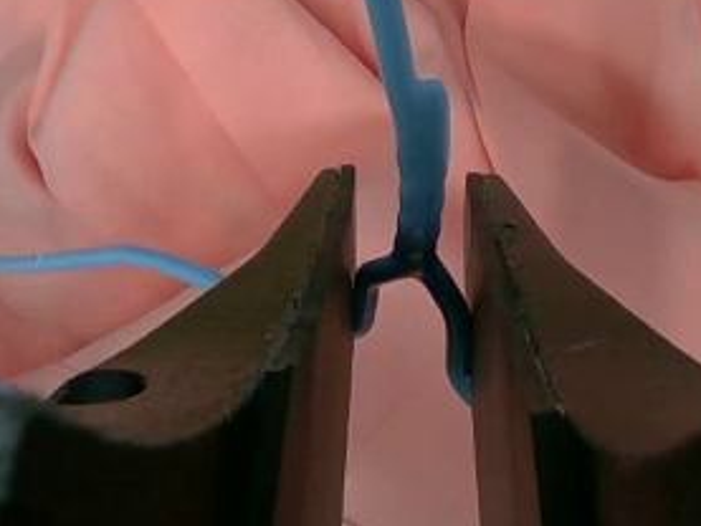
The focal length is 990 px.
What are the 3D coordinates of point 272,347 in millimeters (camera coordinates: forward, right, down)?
(89, -7, 7)

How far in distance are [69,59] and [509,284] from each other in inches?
9.00

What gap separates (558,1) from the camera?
0.261 meters

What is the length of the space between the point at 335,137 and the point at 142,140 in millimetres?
58

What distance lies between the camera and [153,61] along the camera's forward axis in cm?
28.4

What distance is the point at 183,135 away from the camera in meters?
0.290

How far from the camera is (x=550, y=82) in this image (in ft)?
0.878

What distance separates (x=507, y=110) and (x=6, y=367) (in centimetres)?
18.6

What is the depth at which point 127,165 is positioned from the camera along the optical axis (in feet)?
0.964

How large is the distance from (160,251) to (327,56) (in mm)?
77

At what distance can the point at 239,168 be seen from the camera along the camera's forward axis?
0.291m

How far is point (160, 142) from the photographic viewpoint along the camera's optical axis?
0.291 metres

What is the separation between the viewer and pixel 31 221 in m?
0.307

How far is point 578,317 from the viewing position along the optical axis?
3.67 inches

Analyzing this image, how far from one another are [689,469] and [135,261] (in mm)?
267

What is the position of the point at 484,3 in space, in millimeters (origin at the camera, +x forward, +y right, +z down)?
(270, 38, -73)

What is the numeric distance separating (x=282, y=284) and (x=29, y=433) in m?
0.067

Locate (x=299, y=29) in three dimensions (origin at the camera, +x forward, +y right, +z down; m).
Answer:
(0.276, -0.014, -0.066)
